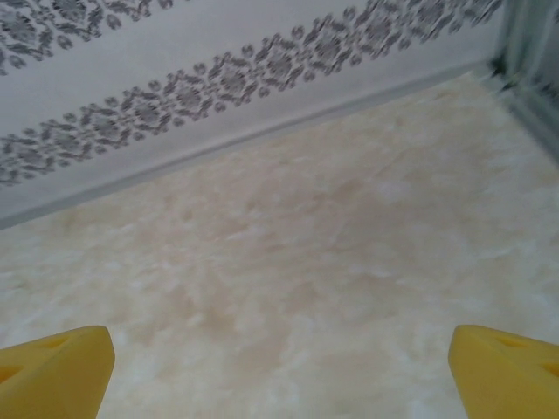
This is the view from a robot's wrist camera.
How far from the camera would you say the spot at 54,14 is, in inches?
13.3 in

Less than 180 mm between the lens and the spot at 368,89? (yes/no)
no

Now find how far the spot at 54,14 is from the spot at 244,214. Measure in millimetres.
276 mm

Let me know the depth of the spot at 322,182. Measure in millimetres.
378 mm

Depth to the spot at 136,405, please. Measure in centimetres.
29.4 cm

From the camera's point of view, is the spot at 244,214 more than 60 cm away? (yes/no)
no

